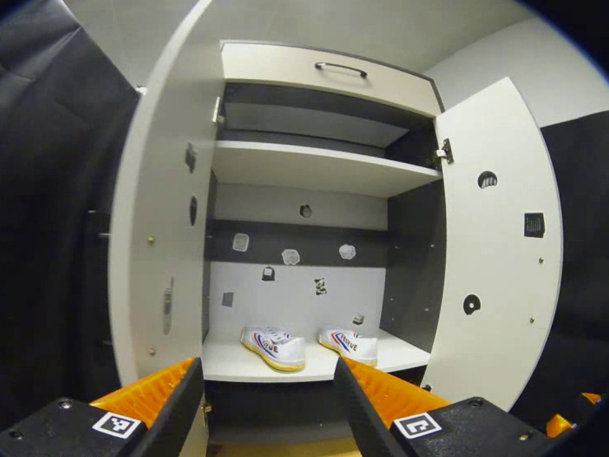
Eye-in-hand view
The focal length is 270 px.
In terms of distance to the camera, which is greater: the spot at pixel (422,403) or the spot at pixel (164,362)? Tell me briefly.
Looks like the spot at pixel (164,362).

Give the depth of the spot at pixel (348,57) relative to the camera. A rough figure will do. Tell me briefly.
Looks like 49 cm.

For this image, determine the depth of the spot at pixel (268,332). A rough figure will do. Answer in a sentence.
The depth is 54 cm.

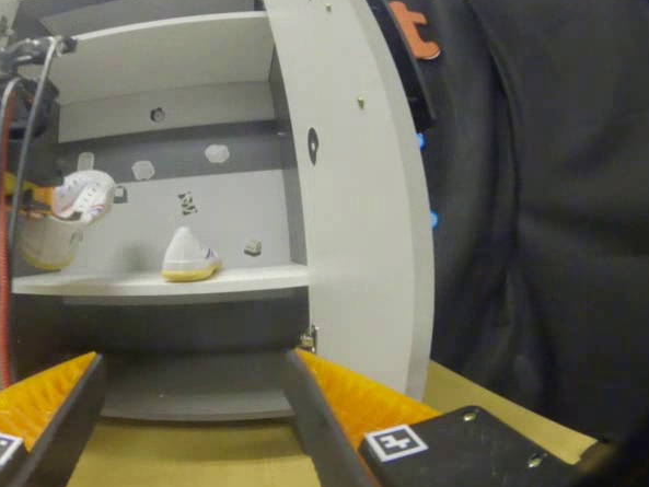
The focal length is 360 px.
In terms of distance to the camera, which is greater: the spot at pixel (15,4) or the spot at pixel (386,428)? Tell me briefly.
Looks like the spot at pixel (15,4).

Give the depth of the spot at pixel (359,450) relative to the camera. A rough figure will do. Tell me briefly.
Looks like 8 cm.

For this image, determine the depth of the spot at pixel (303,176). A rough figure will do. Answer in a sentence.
The depth is 41 cm.

